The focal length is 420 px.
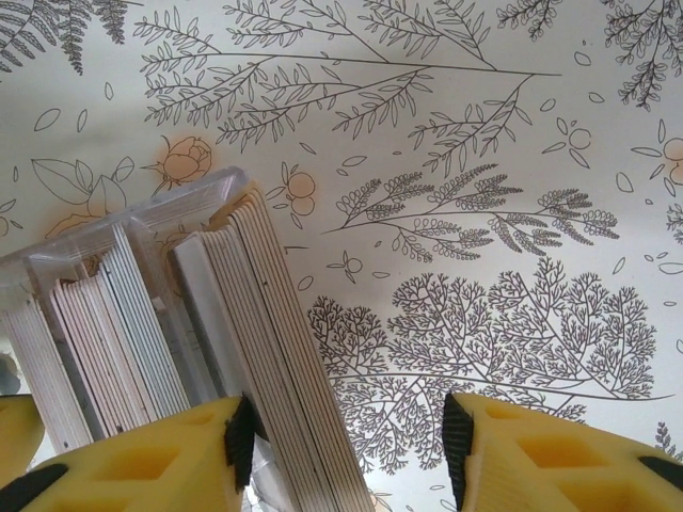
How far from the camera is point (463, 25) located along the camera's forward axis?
15.4 centimetres

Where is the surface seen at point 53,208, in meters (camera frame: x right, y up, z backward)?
(-0.114, 0.018, -0.161)

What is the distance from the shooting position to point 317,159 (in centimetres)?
15.9

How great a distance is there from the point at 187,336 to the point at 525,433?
0.278 feet

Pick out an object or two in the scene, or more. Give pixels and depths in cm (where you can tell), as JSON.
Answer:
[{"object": "tray", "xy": [193, 208]}, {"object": "cards", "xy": [279, 321], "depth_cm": 9.4}]

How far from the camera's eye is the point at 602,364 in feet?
0.540

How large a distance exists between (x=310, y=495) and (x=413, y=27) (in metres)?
0.155

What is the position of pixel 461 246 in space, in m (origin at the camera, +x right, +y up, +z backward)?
(0.045, 0.003, -0.161)

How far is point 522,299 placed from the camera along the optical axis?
16.3cm

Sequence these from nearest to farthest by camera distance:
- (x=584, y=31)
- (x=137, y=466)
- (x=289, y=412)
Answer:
(x=137, y=466), (x=289, y=412), (x=584, y=31)

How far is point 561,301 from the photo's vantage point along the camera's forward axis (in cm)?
16.3

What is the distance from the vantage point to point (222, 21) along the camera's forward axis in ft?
0.507

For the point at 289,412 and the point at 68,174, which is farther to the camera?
the point at 68,174

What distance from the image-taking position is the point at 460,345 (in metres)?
0.164

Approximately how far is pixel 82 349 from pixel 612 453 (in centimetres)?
11.2

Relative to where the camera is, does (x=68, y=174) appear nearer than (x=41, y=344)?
No

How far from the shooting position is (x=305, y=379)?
94 mm

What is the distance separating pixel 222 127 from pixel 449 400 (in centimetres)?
12.6
